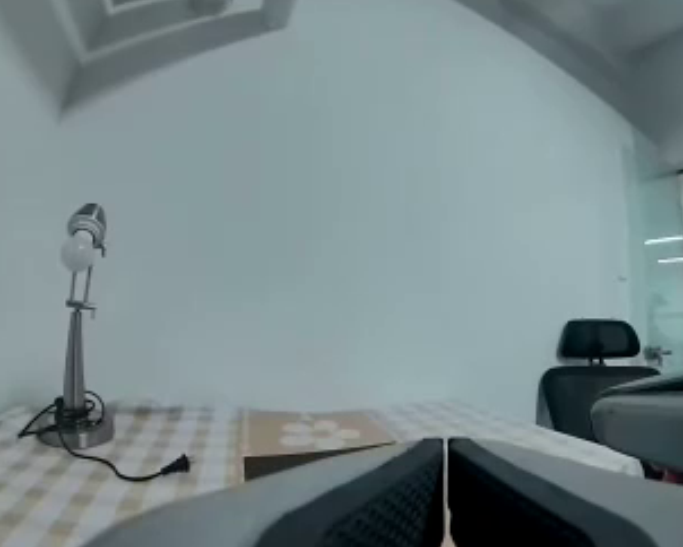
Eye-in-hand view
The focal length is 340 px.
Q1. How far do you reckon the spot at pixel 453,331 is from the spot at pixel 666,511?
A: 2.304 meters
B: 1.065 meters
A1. B

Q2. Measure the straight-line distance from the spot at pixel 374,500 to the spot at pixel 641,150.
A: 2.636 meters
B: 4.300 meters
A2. A

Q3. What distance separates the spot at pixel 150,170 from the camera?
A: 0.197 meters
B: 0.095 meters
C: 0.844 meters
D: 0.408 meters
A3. C

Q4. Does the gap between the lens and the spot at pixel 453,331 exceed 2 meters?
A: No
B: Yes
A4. A

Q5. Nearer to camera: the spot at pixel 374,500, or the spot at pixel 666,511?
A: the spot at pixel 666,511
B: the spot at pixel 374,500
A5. A

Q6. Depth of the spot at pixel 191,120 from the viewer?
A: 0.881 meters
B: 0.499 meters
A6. A

